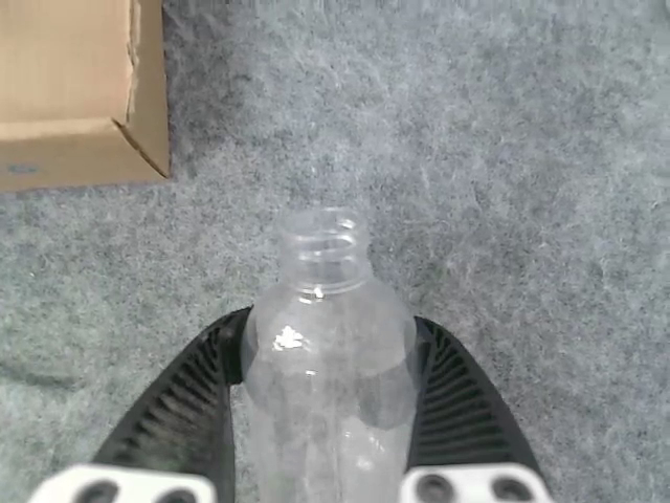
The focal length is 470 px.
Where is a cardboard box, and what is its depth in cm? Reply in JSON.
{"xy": [85, 107], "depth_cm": 18.9}
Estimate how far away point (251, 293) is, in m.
0.187
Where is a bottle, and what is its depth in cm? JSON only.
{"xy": [331, 366], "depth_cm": 12.6}
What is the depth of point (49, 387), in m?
0.173
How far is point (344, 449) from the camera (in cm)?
13.2
